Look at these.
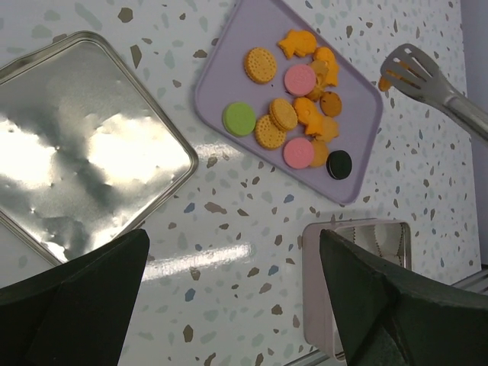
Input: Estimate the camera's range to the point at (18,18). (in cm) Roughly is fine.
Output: about 28 cm
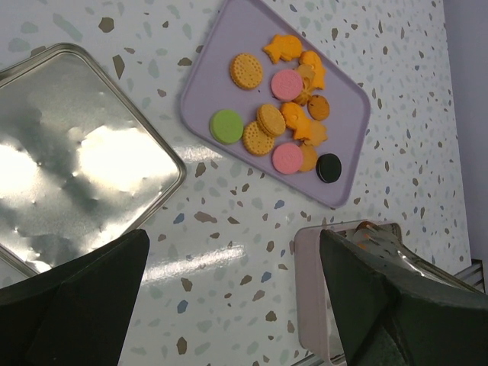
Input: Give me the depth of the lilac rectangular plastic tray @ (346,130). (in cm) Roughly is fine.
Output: about 50 cm
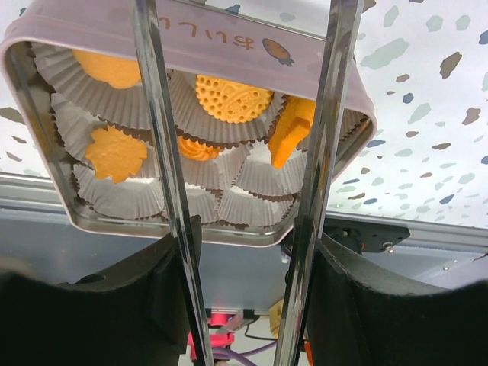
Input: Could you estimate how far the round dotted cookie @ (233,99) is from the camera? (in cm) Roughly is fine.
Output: about 18 cm
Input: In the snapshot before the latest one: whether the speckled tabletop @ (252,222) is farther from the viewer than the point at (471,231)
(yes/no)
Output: no
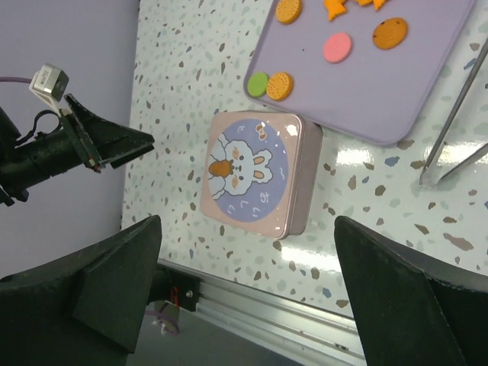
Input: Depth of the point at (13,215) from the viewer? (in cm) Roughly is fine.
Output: about 67 cm
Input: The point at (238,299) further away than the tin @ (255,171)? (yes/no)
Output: yes
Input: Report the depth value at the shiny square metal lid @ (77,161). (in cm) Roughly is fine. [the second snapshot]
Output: about 30 cm
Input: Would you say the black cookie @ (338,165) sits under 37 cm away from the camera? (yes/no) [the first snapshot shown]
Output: no
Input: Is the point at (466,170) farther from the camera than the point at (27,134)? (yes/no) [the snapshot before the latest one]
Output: yes
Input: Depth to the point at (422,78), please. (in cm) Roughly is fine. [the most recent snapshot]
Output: about 38 cm
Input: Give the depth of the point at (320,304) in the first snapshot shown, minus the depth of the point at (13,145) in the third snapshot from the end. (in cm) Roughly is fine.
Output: 13 cm
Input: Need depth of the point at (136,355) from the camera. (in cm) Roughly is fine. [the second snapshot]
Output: about 32 cm
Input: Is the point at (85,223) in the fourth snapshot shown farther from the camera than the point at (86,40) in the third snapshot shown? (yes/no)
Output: yes
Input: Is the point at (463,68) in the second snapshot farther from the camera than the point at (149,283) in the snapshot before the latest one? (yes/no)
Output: yes
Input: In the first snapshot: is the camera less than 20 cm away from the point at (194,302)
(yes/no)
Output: no
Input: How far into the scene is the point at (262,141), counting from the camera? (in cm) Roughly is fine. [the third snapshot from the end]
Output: about 40 cm
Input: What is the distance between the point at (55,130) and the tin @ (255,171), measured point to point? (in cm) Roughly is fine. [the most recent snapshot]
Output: about 30 cm
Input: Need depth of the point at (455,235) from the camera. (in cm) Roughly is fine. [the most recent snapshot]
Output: about 35 cm
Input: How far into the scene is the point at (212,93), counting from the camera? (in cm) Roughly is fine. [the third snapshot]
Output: about 18 cm
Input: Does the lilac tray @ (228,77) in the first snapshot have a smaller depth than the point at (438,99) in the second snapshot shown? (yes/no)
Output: yes
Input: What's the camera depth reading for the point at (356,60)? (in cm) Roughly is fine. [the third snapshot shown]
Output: about 19 cm
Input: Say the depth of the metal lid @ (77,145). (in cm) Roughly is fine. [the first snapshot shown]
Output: about 30 cm
